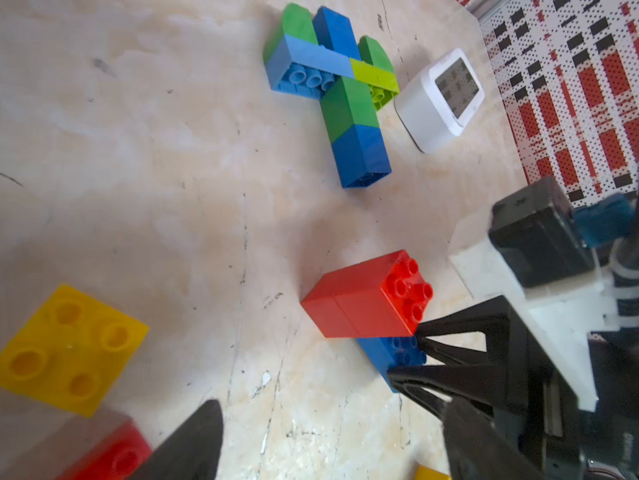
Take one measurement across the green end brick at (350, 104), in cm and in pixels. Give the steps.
Actual size ≈ 4.3 cm
Endpoints: (322, 113), (371, 99)
Size in pixels = √((371 - 322)² + (113 - 99)²) = 51 px
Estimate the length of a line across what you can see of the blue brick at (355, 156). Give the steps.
Actual size ≈ 4.3 cm
Endpoints: (335, 162), (385, 149)
Size in pixels = √((385 - 335)² + (162 - 149)²) = 52 px
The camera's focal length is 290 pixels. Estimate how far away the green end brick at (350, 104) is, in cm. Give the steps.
Distance = focal length · actual size / size in pixels = 290 · 4.3 / 51 = 24.5 cm
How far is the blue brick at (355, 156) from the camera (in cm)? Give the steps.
Distance = focal length · actual size / size in pixels = 290 · 4.3 / 52 = 24.0 cm
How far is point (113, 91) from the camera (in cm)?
15.6
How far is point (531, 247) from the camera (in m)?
0.111
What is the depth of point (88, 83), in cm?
14.9
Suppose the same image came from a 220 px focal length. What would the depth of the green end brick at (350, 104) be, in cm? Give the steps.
Distance = focal length · actual size / size in pixels = 220 · 4.3 / 51 = 18.5 cm
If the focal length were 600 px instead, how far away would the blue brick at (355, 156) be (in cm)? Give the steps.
Distance = focal length · actual size / size in pixels = 600 · 4.3 / 52 = 49.6 cm
